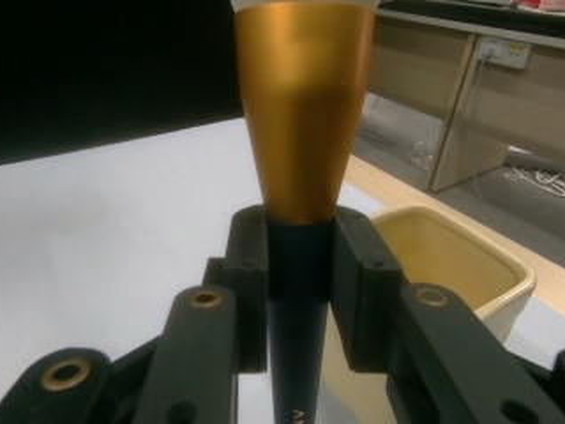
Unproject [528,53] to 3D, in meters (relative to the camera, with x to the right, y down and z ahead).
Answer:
(0.842, -0.542, 1.352)

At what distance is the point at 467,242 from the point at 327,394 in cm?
12.9

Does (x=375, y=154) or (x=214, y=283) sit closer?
(x=214, y=283)

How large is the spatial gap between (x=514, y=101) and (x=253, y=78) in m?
1.657

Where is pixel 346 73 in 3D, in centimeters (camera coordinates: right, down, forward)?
(1.3, -2.7, 7.6)

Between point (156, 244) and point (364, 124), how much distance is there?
7.855ft

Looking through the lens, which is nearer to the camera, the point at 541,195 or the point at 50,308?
the point at 50,308

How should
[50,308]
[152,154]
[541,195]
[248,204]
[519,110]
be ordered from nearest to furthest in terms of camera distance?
1. [50,308]
2. [248,204]
3. [152,154]
4. [519,110]
5. [541,195]

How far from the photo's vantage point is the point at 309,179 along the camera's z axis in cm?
8.2

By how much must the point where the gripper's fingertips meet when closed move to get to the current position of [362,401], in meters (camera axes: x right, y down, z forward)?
(0.043, 0.102, 0.109)

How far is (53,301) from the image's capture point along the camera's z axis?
298mm

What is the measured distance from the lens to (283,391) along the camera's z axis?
0.317ft

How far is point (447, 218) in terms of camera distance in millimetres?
228

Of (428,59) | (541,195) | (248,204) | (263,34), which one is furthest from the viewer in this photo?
(541,195)

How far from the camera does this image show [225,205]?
1.398ft

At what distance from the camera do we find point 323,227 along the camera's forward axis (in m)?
0.090

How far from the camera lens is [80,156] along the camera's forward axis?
1.642ft

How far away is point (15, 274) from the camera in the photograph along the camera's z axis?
1.044 ft

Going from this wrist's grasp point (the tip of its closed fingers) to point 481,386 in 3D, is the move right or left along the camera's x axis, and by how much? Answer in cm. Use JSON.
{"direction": "right", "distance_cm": 2.3}

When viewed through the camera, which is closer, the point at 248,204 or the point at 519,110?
the point at 248,204

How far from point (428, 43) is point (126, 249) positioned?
1625 mm

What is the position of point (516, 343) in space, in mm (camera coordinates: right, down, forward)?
(175, 99, 295)

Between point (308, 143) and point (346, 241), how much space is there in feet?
0.073

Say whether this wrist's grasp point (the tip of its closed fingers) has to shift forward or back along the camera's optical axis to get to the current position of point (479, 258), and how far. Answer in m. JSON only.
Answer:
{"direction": "forward", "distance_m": 0.104}

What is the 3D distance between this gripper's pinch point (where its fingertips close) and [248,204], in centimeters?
32.2

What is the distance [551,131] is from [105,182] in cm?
150.7

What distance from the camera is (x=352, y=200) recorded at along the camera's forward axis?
44.9cm
